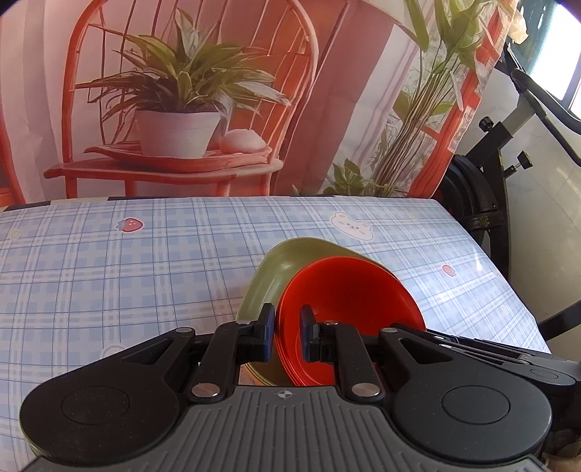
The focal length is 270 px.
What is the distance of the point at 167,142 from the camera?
0.402 meters

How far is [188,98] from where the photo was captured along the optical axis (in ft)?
1.184

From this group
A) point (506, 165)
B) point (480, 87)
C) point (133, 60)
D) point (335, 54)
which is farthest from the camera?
point (506, 165)

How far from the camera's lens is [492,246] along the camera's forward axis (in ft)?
2.196

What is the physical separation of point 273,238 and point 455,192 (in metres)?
0.746

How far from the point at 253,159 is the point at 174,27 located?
0.293 meters

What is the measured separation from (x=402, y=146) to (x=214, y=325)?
60.5 centimetres

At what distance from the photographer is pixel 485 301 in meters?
0.356

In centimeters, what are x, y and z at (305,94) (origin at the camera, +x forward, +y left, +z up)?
(43.1, -3.7, 26.9)

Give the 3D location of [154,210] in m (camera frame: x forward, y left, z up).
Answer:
(0.307, 0.161, 0.043)

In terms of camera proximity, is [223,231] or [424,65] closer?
[223,231]

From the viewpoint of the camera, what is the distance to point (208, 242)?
0.959 ft

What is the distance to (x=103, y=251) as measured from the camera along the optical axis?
0.240m

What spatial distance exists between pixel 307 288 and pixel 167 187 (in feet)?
1.268

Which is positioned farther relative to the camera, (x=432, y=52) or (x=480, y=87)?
(x=480, y=87)

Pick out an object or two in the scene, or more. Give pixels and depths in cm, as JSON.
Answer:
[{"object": "desk", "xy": [145, 254], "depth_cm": 25.5}, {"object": "red bowls", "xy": [348, 301], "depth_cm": 20.1}]

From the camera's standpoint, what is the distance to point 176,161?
1.422 feet

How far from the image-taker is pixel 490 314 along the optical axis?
1.107 ft
